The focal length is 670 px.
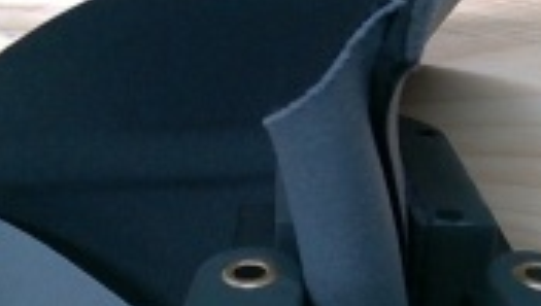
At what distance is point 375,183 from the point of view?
0.236 feet

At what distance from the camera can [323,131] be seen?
0.227 feet

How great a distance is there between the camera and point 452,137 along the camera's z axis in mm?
195

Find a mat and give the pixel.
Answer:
(140, 81)

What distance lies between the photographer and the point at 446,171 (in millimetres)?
90

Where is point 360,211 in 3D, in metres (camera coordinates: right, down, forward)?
(0.010, 0.006, 0.071)

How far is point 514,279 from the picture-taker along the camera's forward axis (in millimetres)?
72

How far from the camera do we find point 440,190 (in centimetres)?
8.5

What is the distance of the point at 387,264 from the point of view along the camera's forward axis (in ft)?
0.24

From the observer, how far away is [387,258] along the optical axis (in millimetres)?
72
